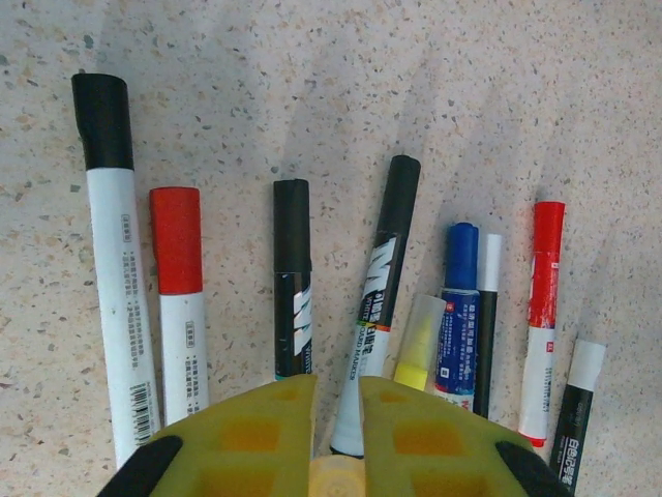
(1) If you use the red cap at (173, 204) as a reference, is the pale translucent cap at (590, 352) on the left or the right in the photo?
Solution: right
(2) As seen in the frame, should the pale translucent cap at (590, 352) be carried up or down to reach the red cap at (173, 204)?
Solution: up
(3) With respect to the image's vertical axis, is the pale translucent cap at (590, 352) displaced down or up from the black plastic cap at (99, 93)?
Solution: down
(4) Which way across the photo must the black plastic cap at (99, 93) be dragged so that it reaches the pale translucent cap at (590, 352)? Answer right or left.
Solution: right
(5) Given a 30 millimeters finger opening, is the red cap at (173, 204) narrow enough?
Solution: yes
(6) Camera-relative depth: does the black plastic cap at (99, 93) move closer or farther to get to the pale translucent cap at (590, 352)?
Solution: farther
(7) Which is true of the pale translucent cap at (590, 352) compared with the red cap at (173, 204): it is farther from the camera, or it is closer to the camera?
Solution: farther
